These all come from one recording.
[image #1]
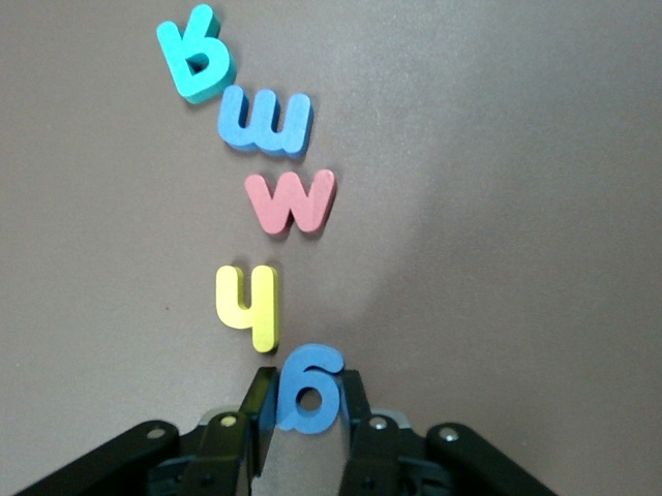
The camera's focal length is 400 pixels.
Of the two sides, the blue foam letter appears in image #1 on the left.
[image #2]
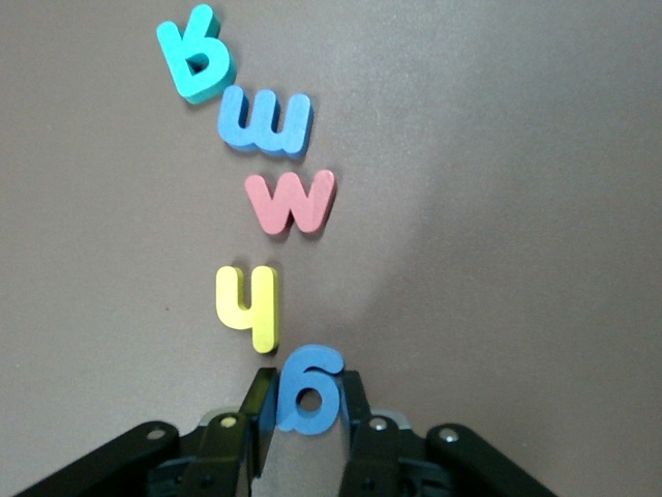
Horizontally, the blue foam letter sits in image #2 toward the left.
